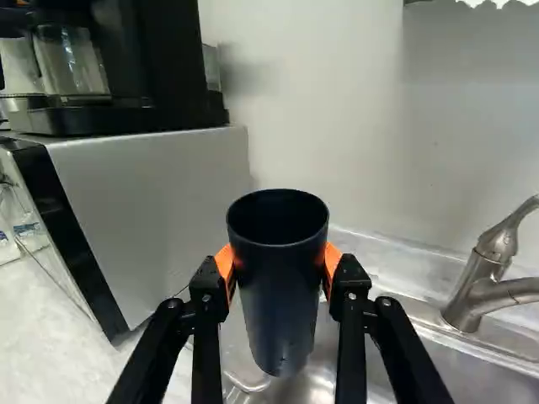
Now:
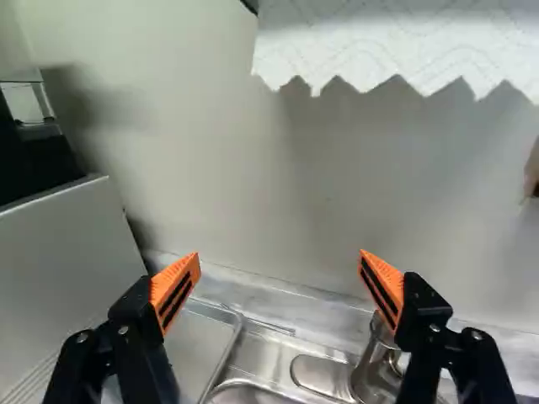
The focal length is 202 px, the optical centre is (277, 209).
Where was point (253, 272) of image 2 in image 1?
[341, 221]
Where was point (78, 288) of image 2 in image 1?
[221, 204]
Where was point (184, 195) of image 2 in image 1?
[293, 149]
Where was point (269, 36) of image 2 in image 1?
out of view
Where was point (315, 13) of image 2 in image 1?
out of view
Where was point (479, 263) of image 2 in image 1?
out of view
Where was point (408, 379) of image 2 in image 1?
on the gripper
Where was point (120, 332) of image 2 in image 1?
on the gripper
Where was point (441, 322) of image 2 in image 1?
on the gripper
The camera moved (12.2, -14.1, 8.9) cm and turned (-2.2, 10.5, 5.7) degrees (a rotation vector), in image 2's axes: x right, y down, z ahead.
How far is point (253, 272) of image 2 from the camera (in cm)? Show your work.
Same point in image 1: (341, 221)
Lens distortion: small
Corrected for the turn = (341, 221) rotated by (2.2, -10.5, -5.7) degrees = (303, 209)
Disparity in y = 209 - 272 = -63 px
Pixels from centre = 209 - 209 = 0 px
Depth = (focal length · move down - pixels from centre · move ahead) / disparity = (202 · (-14.1) - 0 · 8.9) / (-63) = (-2848.2 - 0) / (-63) = -2848.2 / (-63) = 45.2 cm
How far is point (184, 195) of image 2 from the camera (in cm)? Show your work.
Same point in image 1: (293, 149)
Lens distortion: small
Corrected for the turn = (293, 149) rotated by (2.2, -10.5, -5.7) degrees = (249, 141)
Disparity in x = 249 - 184 = 65 px
Pixels from centre = 249 - 277 = -28 px
Depth = (focal length · move right - pixels from centre · move ahead) / disparity = (202 · 12.2 - (-28) · 8.9) / 65 = (2464.4 - (-249.2)) / 65 = 2713.6 / 65 = 41.7 cm
